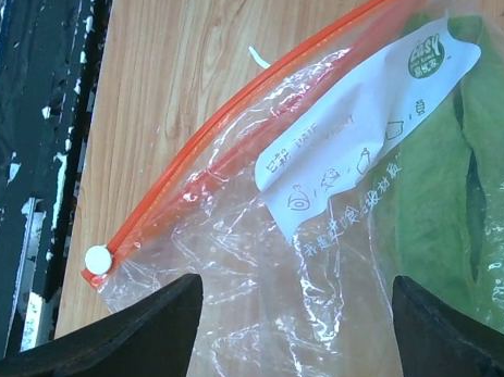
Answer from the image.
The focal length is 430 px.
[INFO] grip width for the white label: 39 mm
